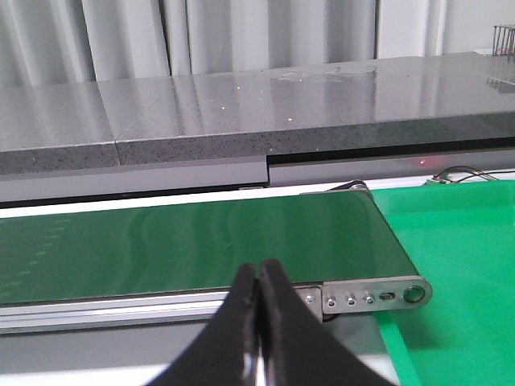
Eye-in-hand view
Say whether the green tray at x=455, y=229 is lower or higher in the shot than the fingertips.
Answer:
higher
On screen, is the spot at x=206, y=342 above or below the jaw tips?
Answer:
below
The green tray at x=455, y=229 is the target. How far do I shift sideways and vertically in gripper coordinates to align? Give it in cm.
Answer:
right: 22.8 centimeters and down: 14.3 centimeters
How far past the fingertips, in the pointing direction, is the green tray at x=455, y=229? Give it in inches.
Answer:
12.7 inches
